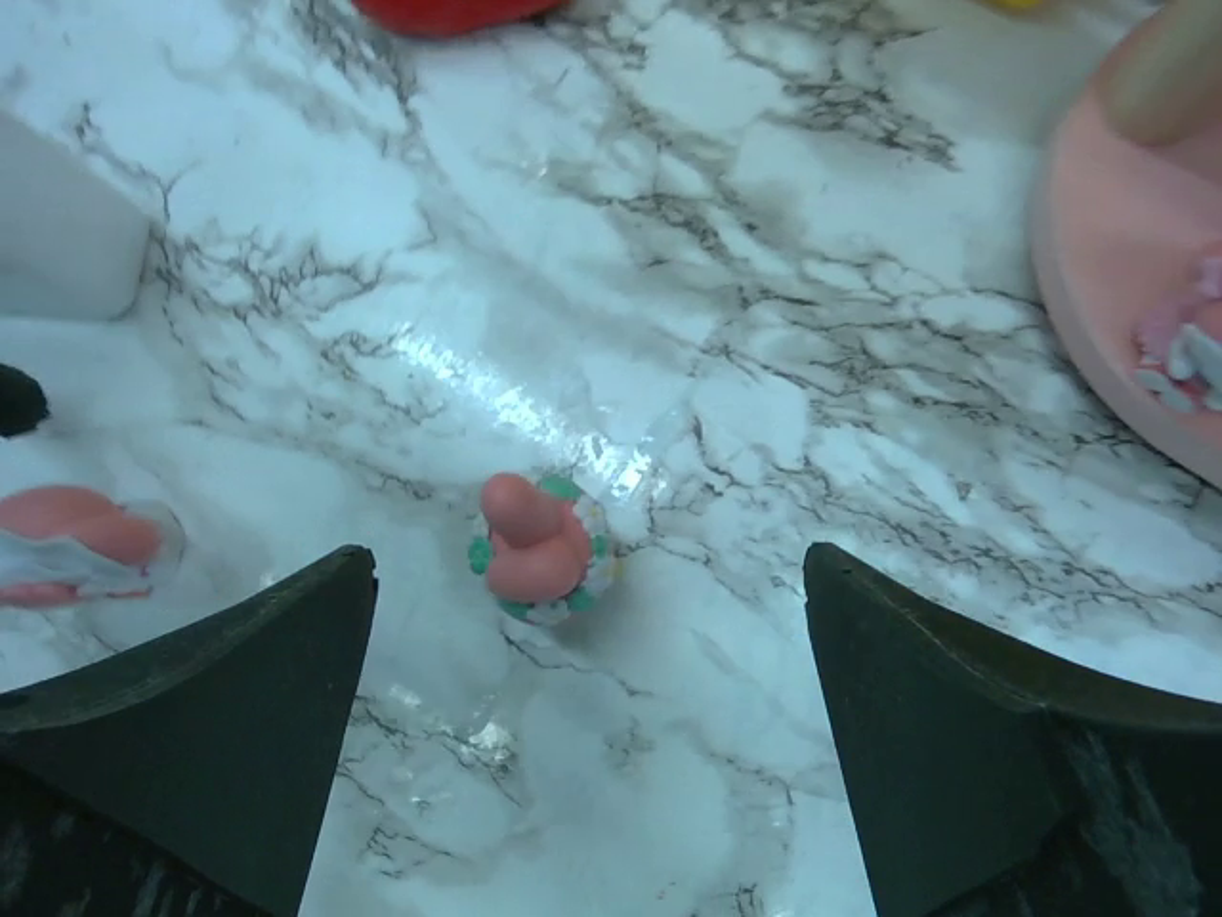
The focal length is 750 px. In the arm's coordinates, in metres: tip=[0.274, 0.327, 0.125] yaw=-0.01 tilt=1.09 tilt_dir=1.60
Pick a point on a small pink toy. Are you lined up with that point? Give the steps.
Small pink toy: pixel (73, 545)
Where the gripper would land if lowered vertically: (612, 580)
Offset right in the image ≈ -0.156 m
Offset up in the image ≈ 0.011 m
Image right, in the arm's axes = (cos(yaw), sin(yaw)) = (cos(-0.01), sin(-0.01)) = (1.000, -0.010)
Image up, in the arm's axes = (-sin(yaw), cos(yaw)) = (0.010, 1.000)
Move = offset right × image right + offset up × image up = -0.156 × (1.000, -0.010) + 0.011 × (0.010, 1.000) = (-0.156, 0.013) m
Target = tip + move = (0.274, 0.327) + (-0.156, 0.013) = (0.118, 0.340) m
Length of the move = √((-0.156)² + 0.013²) = 0.157 m
Lined up (within 0.02 m)? 0.157 ≥ 0.02, so no
